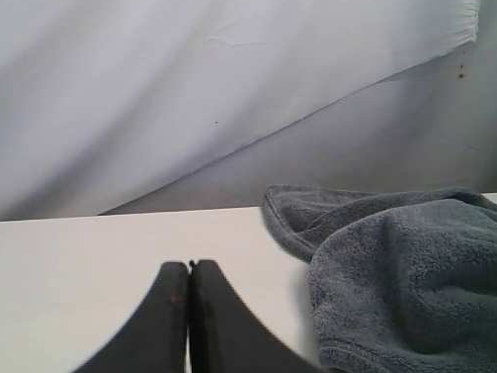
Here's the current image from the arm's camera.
Operator: How far past the fingertips, in the pointing direction, is the towel at pixel x=404, y=296?
A) 218 mm B) 152 mm
Robot: B)
Operator: From the jaws, how far left or right is the towel at pixel x=404, y=296?
A) 130 mm to the left B) 130 mm to the right
Robot: B)
